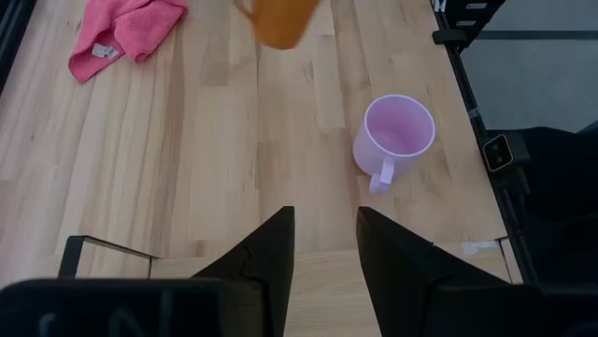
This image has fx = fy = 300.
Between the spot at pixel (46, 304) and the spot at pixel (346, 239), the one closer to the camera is the spot at pixel (46, 304).
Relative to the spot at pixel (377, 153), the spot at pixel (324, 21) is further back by 7.3 inches.
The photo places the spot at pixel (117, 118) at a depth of 17.7 inches.
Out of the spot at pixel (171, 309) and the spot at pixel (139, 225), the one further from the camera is the spot at pixel (139, 225).
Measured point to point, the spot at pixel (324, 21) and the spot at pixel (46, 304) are 23.3 inches apart.
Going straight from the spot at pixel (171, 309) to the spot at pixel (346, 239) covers 14.8 inches.
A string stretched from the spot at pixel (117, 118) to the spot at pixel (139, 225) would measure 6.8 inches.
